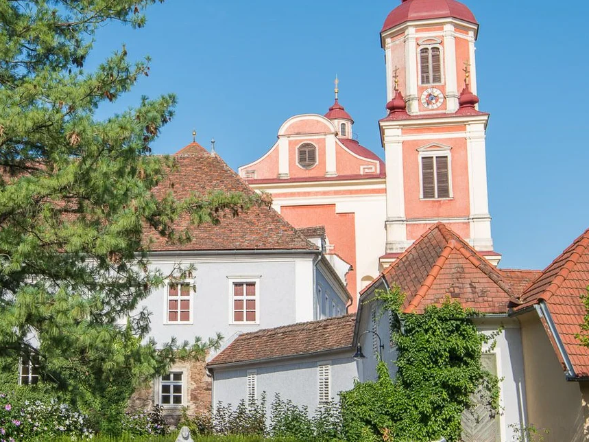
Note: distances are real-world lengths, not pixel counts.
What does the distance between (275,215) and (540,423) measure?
14886 millimetres

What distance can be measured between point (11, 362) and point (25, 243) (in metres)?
2.81

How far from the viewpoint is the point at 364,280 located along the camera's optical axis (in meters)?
42.2

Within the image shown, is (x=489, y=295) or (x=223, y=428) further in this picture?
(x=223, y=428)

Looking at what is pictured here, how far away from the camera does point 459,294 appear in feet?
51.5

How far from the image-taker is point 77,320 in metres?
13.0

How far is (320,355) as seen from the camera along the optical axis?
21.9m

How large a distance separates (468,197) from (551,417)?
2495cm

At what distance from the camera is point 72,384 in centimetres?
1451

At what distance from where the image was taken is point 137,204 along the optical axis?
13.6m

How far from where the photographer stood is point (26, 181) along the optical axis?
12795 mm

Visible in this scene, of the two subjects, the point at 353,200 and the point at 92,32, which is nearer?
the point at 92,32

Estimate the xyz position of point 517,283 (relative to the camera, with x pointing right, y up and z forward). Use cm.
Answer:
(348, -99, 1762)

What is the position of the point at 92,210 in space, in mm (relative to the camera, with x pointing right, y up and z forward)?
(-2619, 139, 13889)

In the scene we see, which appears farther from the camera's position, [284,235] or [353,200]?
[353,200]

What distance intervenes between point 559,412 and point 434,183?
25.5m

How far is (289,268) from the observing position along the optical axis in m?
27.5

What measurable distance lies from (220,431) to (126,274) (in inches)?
240

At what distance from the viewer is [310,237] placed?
1158 inches

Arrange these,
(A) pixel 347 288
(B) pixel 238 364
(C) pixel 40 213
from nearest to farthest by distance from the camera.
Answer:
(C) pixel 40 213 < (B) pixel 238 364 < (A) pixel 347 288

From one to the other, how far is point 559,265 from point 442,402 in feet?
8.34

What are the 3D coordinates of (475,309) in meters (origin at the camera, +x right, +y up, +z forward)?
(2.48, -1.22, 15.36)

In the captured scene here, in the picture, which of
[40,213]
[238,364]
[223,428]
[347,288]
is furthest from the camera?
[347,288]
